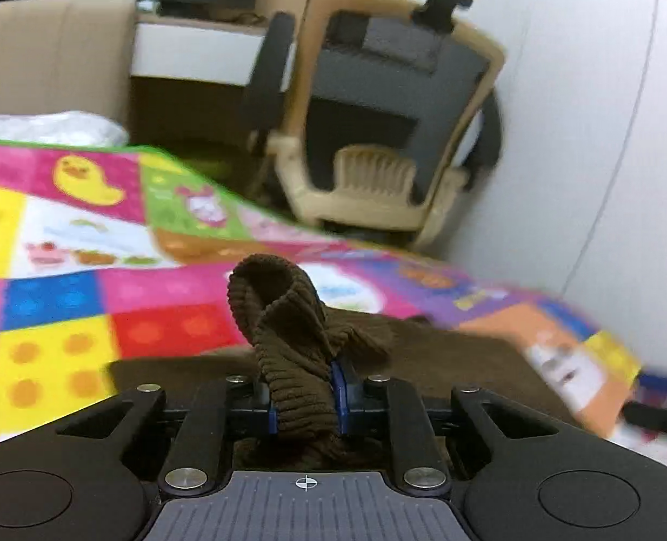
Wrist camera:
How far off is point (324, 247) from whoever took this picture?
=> 69.8 cm
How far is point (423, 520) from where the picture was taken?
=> 5.1 cm
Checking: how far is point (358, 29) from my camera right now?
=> 67.7 cm
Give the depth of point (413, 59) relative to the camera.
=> 74.4 cm
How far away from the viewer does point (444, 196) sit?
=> 95.0 cm
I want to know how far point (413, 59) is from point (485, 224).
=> 45.8 cm
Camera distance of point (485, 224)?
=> 99.2 cm
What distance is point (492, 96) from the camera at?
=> 88.1 cm
